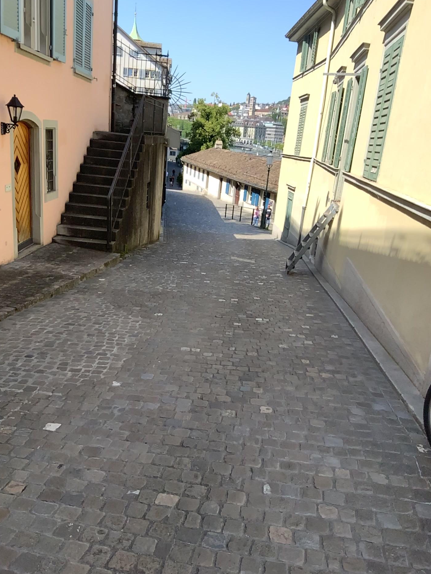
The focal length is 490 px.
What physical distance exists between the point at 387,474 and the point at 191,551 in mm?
1170

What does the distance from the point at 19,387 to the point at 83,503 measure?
1369 mm

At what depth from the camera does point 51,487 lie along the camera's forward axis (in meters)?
2.30

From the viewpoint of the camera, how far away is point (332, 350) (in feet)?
14.9

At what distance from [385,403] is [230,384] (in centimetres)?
110

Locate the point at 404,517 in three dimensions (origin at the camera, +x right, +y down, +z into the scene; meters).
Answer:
(0.87, 1.06, 2.24)

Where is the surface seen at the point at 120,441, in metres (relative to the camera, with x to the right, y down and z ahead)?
(-0.53, 0.86, 2.71)

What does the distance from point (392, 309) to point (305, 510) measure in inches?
103

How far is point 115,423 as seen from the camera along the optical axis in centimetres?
291

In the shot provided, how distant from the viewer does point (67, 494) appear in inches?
88.8

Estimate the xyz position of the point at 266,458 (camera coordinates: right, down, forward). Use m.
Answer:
(0.28, 0.92, 2.64)

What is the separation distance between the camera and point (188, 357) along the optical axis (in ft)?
13.5

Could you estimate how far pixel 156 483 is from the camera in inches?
93.6

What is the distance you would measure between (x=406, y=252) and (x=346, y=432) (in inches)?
88.1

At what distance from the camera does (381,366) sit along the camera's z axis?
4123mm

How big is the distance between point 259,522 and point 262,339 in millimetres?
2631

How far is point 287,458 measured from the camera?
2.65 m

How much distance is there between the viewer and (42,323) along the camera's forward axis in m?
4.80
